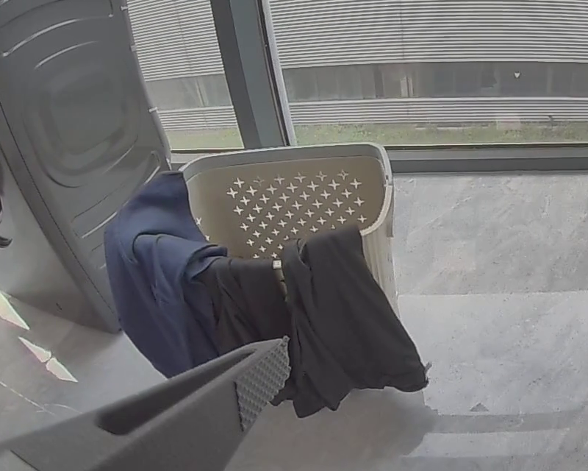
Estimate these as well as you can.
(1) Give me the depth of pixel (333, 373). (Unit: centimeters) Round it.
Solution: 53 centimeters.
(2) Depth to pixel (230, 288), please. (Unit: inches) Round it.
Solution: 21 inches.
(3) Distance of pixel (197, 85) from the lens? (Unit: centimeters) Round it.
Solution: 136 centimeters.
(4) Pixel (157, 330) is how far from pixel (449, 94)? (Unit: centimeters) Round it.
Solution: 99 centimeters.
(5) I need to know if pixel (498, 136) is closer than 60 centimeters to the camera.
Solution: Nope.
